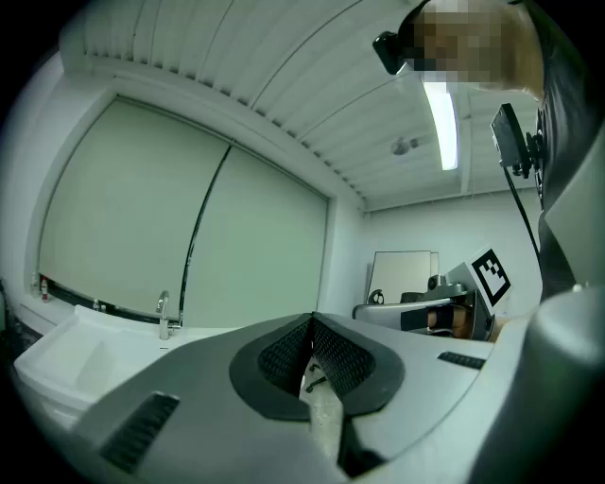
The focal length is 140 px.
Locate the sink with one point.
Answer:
(58, 350)

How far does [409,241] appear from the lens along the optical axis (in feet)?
7.546

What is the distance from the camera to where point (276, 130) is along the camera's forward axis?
1574 mm

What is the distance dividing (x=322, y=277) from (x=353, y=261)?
0.760 metres

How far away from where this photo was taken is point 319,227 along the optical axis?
2.417m

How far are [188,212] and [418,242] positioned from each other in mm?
3325

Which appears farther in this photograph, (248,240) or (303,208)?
(303,208)

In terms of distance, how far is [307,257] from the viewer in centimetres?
220.1

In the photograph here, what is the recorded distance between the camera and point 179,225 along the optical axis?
1.118m

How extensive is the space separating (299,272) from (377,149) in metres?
2.115

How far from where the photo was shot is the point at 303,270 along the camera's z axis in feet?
6.977

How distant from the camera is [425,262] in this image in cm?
178.1

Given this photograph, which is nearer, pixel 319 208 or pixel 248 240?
pixel 248 240

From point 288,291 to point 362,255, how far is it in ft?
5.834

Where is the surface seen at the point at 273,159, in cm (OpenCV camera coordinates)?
(-47.1, -116.1, 179.9)

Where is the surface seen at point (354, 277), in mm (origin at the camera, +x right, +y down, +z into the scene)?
(906, 682, 2681)

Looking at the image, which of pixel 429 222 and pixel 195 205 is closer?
pixel 195 205

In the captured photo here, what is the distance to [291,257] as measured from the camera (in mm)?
1996
